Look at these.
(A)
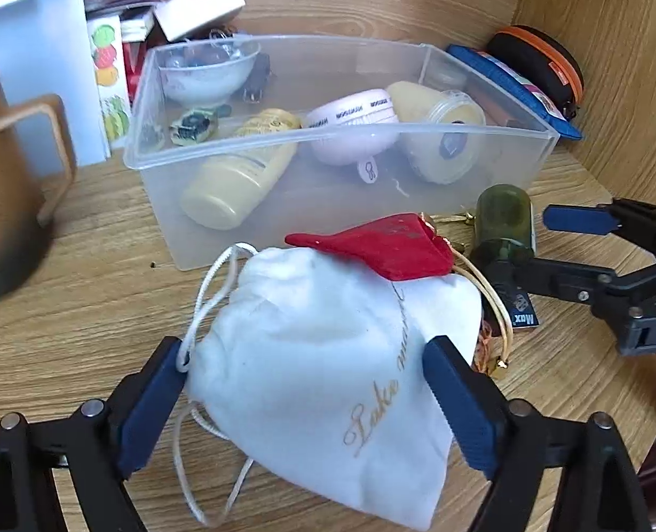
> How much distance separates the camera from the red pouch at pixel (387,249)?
About 121 mm.
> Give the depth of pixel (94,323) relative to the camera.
That's 129 mm.
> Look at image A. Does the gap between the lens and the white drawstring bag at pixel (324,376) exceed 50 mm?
Yes.
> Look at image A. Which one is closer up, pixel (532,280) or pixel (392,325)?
Pixel (392,325) is in front.
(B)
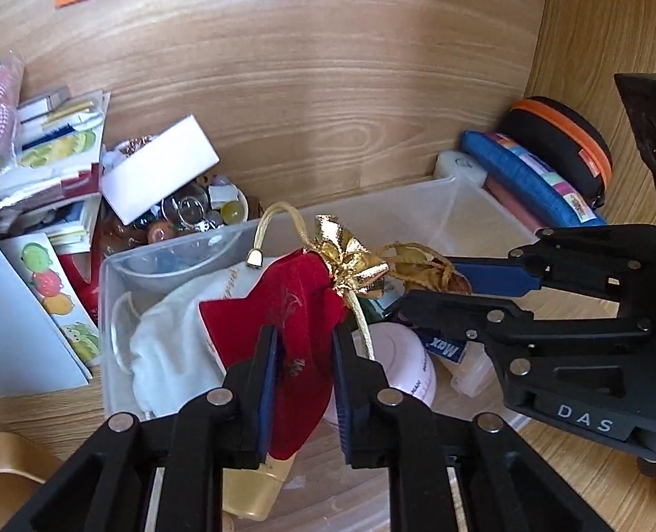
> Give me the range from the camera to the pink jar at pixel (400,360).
Roughly 140 mm.
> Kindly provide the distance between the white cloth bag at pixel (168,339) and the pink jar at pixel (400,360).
102 mm
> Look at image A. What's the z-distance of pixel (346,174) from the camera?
Approximately 142 mm.
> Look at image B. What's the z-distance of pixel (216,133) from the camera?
About 236 mm.
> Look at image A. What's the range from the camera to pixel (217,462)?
Roughly 106 mm.
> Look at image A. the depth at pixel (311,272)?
I'd estimate 127 mm.
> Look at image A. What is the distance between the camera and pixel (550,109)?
Somewhere near 292 mm.
